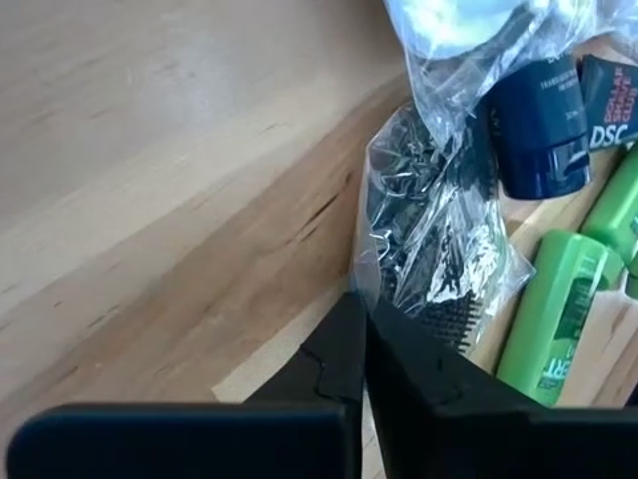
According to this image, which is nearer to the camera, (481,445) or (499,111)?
(481,445)

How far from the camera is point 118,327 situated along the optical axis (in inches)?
3.37

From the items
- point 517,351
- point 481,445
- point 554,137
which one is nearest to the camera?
point 481,445

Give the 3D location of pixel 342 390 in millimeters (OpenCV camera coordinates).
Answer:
(3, 21, 61)

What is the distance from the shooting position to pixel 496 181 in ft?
0.503

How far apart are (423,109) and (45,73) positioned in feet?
0.271

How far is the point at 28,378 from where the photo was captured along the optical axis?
77 millimetres

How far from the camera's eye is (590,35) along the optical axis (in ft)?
0.454

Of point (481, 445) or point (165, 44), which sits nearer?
point (481, 445)

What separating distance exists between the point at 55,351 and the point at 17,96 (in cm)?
4.5

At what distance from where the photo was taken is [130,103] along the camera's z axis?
0.078 metres

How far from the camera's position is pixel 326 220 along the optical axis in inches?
4.52

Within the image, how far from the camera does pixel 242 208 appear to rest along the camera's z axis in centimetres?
9.8

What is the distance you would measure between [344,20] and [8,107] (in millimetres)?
73

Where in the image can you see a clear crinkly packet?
(436,240)

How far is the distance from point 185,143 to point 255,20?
0.097ft

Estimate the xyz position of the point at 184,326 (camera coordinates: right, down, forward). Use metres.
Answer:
(-0.030, 0.019, 0.095)

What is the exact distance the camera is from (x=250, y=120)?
0.094m
